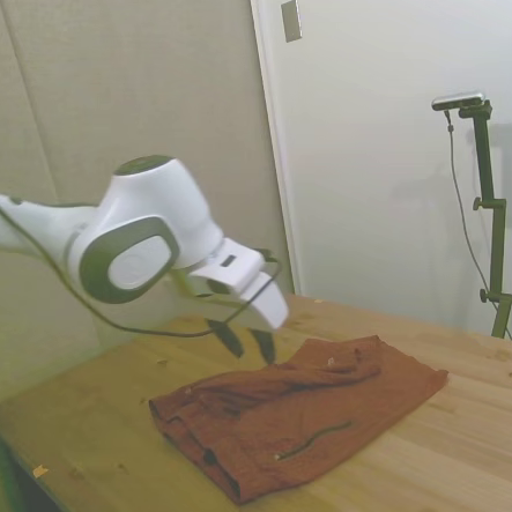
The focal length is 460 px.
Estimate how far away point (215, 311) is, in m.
0.646
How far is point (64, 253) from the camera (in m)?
0.513
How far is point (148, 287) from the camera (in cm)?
51.3
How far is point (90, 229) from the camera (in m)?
0.493
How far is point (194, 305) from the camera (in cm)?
66.6
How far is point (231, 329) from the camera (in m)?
0.707
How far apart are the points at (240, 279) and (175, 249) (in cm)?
8.6
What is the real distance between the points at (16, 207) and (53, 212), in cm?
4.2
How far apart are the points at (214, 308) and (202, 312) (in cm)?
3.7
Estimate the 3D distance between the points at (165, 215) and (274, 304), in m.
0.177
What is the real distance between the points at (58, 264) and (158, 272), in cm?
12.7
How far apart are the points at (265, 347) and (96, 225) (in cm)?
29.5
